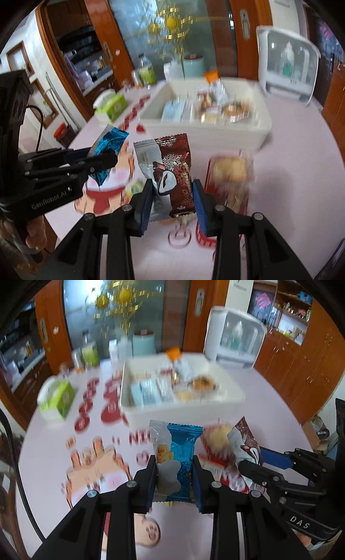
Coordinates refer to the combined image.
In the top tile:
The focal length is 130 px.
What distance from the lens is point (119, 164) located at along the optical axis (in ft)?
1.167

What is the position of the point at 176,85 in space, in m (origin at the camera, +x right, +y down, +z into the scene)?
(0.015, -0.232, 0.450)

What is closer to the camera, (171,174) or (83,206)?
(171,174)

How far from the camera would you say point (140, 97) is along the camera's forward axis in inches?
23.75

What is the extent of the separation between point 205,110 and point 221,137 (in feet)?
0.476

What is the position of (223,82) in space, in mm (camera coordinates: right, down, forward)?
(172, -223, 384)

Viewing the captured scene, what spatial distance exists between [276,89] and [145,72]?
2.011 ft

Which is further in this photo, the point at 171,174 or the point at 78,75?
the point at 78,75

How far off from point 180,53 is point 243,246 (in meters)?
0.783

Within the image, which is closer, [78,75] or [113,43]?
[113,43]

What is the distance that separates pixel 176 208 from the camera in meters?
0.110

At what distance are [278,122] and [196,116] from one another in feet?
0.918

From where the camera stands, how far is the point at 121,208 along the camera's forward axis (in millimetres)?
75

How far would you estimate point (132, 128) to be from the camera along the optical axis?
1.476 feet

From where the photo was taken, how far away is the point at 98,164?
0.393 feet

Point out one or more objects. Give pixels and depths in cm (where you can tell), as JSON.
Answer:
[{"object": "clear door", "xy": [286, 64]}, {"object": "red tray", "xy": [228, 172], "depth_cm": 23.8}, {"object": "brown snowflake packet", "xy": [173, 172], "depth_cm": 11.5}, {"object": "white bin", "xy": [216, 133], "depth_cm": 27.0}]

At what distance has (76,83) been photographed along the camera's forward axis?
94.5cm

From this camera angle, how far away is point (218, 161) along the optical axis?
0.267 m
